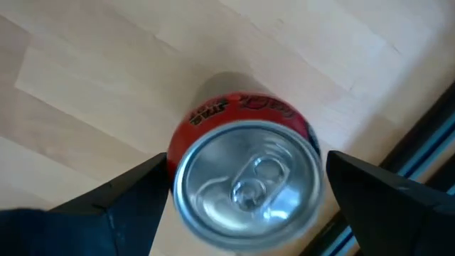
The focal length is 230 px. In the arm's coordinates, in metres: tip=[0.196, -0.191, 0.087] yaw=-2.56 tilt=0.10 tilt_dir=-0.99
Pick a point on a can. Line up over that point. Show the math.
Can: at (245, 169)
Spot straight below the gripper: (250, 167)
Gap right in the picture ≈ -0.003 m
Gap up in the picture ≈ 0.006 m
Picture right, in the arm's axes = (cos(yaw), sin(yaw)) = (cos(-2.56), sin(-2.56)) = (-0.836, -0.549)
Picture up, in the arm's axes = (-sin(yaw), cos(yaw)) = (0.549, -0.836)
Move = gap right × picture right + gap up × picture up = -0.003 × (-0.836, -0.549) + 0.006 × (0.549, -0.836) = (0.006, -0.003) m
Goal = tip + move = (0.196, -0.191) + (0.006, -0.003) = (0.202, -0.194) m
Distance to move = √(0.006² + (-0.003)²) = 0.007 m
Already lined up (within 0.02 m)? 0.007 < 0.02, so yes
